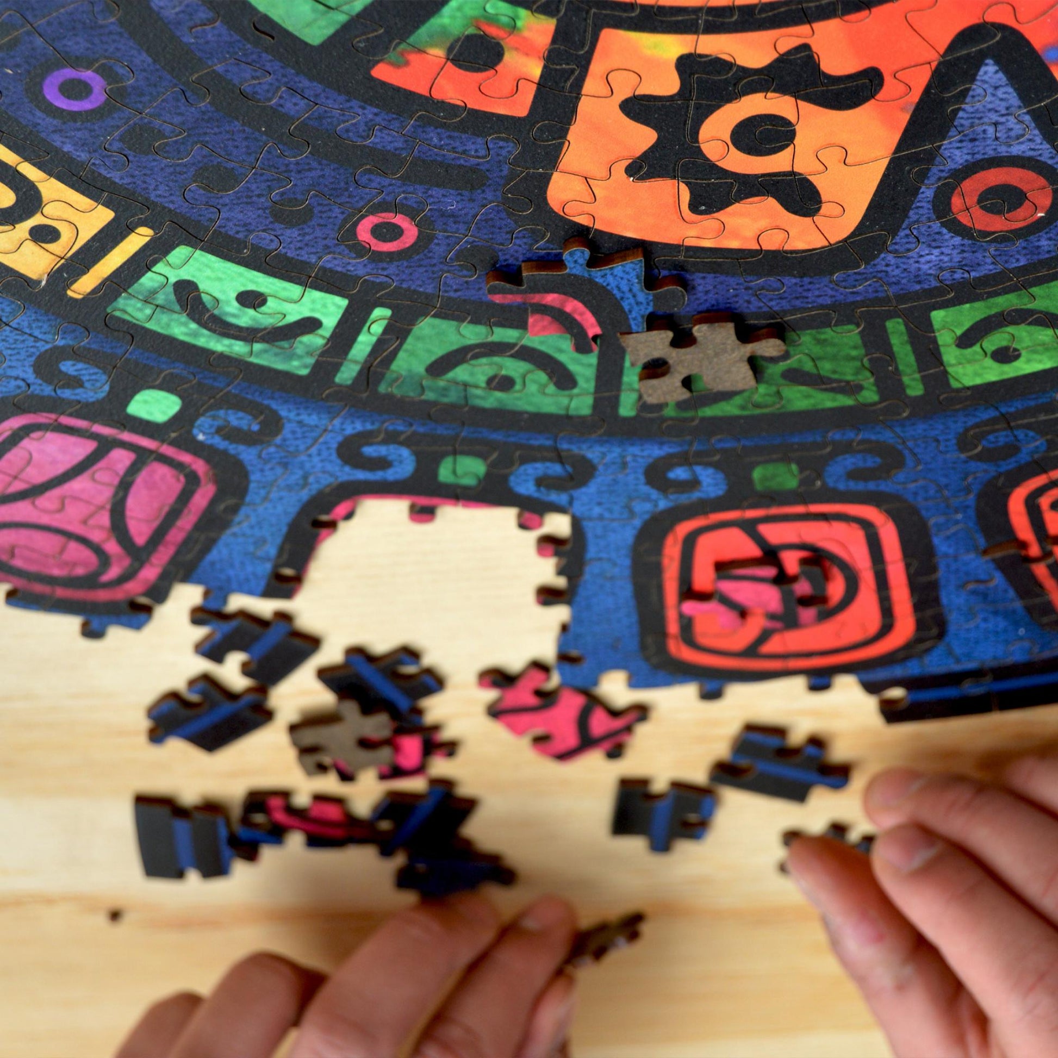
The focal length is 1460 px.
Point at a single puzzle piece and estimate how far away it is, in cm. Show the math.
Pixel: (697, 360)
Edge pixels: (634, 366), (784, 349)
Apparent size = sqrt((784 - 634)^2 + (366 - 349)^2) = 151 px
True size ≈ 2.8 cm
Depth = focal length * true size / apparent size = 1460 * 2.8 / 151 = 27.1 cm
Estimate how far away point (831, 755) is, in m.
0.351
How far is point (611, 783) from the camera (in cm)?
35.7
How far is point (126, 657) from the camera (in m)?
0.336
